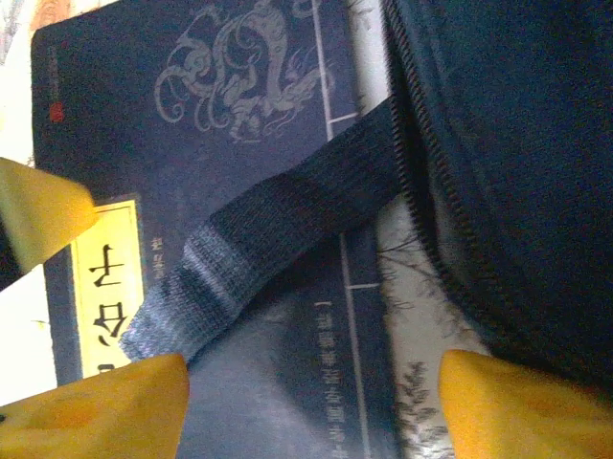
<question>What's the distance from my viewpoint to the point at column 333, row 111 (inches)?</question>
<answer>4.7 inches</answer>
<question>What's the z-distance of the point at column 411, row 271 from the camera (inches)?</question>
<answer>4.2 inches</answer>
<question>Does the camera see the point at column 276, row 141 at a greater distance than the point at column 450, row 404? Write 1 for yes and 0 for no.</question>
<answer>1</answer>
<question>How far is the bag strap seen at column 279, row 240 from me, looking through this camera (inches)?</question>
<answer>4.2 inches</answer>
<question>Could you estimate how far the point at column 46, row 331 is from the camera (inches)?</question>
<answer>7.2 inches</answer>
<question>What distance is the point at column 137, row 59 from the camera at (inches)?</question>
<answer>6.1 inches</answer>
